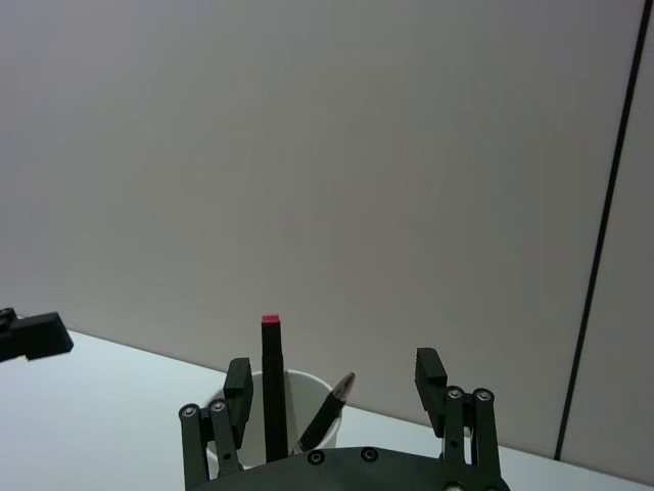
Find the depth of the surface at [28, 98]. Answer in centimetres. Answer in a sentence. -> The depth is 45.9 centimeters.
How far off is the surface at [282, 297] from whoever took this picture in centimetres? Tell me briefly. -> Somewhere near 41.7 centimeters.
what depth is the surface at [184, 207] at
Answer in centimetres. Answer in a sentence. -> It's roughly 43.3 centimeters from the lens.
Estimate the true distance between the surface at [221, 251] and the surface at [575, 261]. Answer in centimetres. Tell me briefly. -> Around 32.6 centimeters.
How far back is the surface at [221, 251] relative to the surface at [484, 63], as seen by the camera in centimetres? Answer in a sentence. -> The surface at [221, 251] sits 15.0 centimeters further back.
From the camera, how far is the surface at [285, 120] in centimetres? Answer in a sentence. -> The depth is 35.6 centimeters.
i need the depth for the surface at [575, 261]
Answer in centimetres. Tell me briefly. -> Close to 29.5 centimeters.
